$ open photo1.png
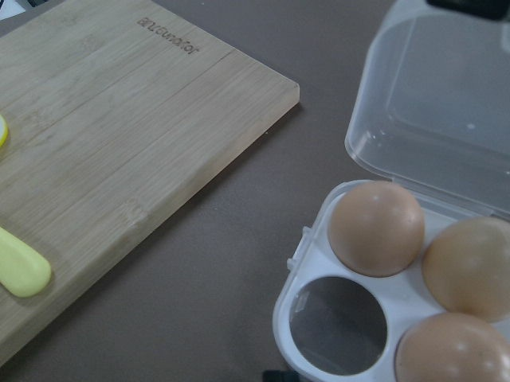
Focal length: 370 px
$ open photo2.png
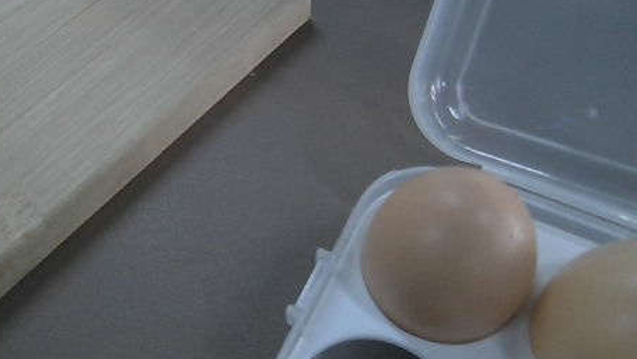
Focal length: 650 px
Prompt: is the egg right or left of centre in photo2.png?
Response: Right

